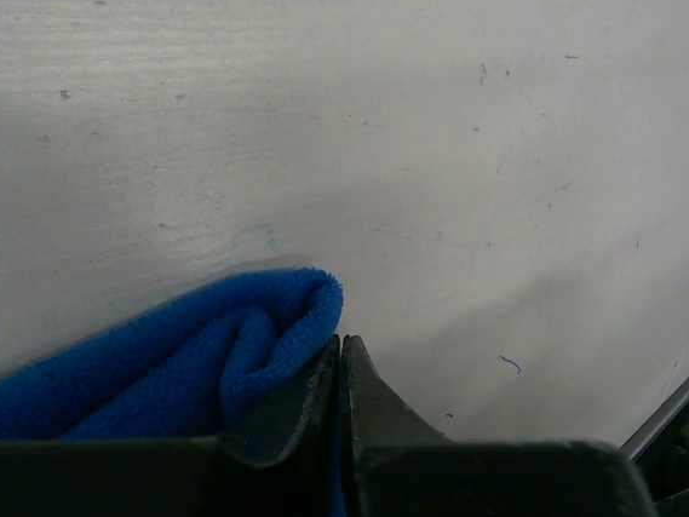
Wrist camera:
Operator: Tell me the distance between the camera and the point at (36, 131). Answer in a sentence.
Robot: Looking through the camera, the point at (36, 131) is about 9.9 centimetres away.
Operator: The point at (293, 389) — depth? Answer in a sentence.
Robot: As far as I can tell, the point at (293, 389) is 10.0 centimetres from the camera.
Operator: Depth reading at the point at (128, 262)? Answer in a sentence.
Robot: The point at (128, 262) appears at a camera distance of 11.5 centimetres.
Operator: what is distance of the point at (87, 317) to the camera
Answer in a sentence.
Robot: The point at (87, 317) has a depth from the camera of 11.2 centimetres.
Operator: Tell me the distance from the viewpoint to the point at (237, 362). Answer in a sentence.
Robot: Measured from the camera, the point at (237, 362) is 11.9 centimetres away.
